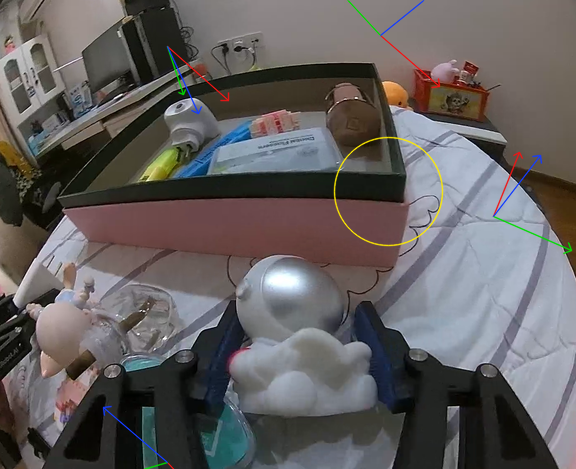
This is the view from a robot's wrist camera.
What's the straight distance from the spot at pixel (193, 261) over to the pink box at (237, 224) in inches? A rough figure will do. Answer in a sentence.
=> As the crow flies, the spot at pixel (193, 261) to the pink box at (237, 224) is 2 inches.
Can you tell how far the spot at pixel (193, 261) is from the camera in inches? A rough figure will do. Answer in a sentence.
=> Looking through the camera, the spot at pixel (193, 261) is about 6 inches away.
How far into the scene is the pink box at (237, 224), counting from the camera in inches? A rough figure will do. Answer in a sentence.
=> From the lens, the pink box at (237, 224) is about 5 inches away.
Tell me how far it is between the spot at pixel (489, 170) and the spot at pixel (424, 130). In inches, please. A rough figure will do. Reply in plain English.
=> Straight-line distance, the spot at pixel (489, 170) to the spot at pixel (424, 130): 3 inches.
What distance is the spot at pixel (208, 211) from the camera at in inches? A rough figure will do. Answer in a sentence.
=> Seen from the camera, the spot at pixel (208, 211) lies at a depth of 5 inches.
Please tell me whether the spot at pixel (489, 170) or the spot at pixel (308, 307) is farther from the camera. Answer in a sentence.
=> Comparing the spot at pixel (489, 170) with the spot at pixel (308, 307), the object at greater depth is the spot at pixel (489, 170).
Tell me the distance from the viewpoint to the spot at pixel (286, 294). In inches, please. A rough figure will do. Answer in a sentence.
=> As far as I can tell, the spot at pixel (286, 294) is 4 inches from the camera.
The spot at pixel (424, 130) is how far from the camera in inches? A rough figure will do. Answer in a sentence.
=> The spot at pixel (424, 130) appears at a camera distance of 9 inches.
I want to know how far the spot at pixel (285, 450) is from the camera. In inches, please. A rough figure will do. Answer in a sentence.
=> Looking through the camera, the spot at pixel (285, 450) is about 3 inches away.
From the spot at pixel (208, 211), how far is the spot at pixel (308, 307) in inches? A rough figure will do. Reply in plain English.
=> Straight-line distance, the spot at pixel (208, 211) to the spot at pixel (308, 307): 3 inches.
